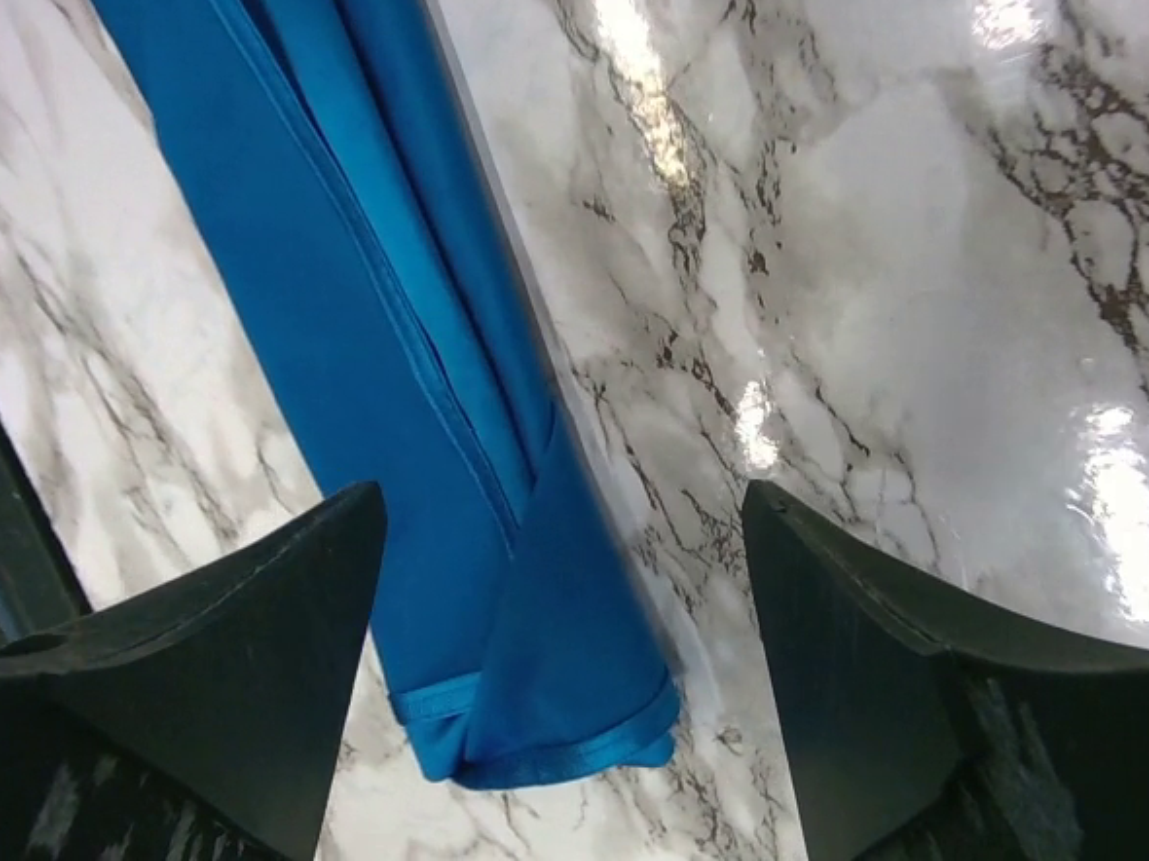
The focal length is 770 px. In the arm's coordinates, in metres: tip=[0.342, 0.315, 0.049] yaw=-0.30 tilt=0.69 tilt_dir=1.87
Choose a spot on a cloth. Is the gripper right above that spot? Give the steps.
Cloth: at (277, 43)
Going straight down, the gripper lands at: (626, 440)
Offset right in the image ≈ -0.078 m
Offset up in the image ≈ 0.088 m
Image right, in the arm's axes = (cos(yaw), sin(yaw)) = (cos(-0.30), sin(-0.30)) = (0.955, -0.296)
Image up, in the arm's axes = (-sin(yaw), cos(yaw)) = (0.296, 0.955)
Move = offset right · image right + offset up · image up = -0.078 · (0.955, -0.296) + 0.088 · (0.296, 0.955) = (-0.048, 0.107) m
Target = tip + move = (0.342, 0.315) + (-0.048, 0.107) = (0.294, 0.422) m
Length of the move = √((-0.048)² + 0.107²) = 0.117 m
Lined up (within 0.02 m)? 0.117 ≥ 0.02, so no
